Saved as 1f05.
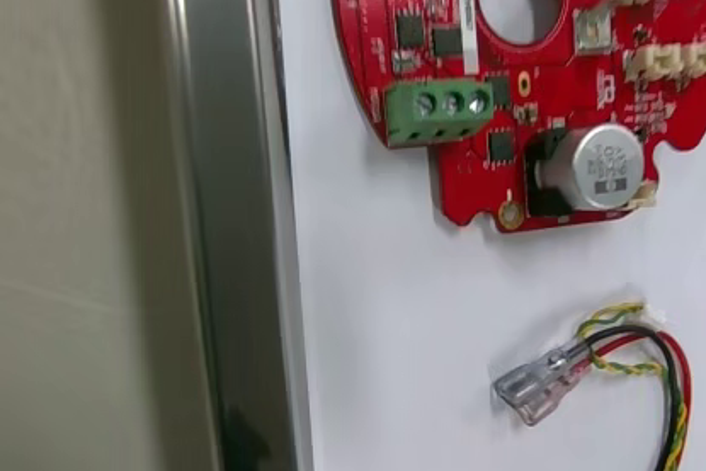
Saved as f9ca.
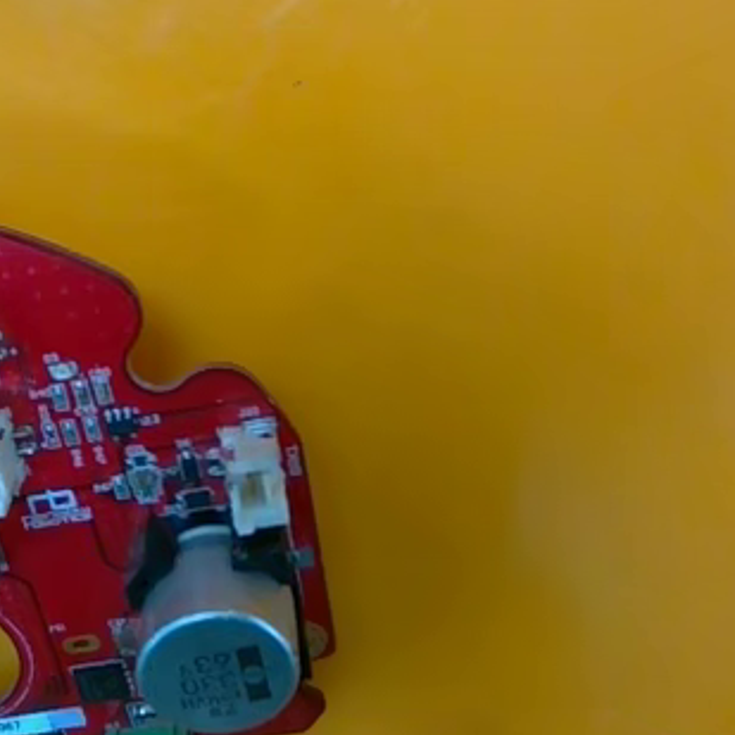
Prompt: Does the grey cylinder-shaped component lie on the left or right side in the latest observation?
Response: Left

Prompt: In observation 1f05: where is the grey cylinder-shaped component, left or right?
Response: Right

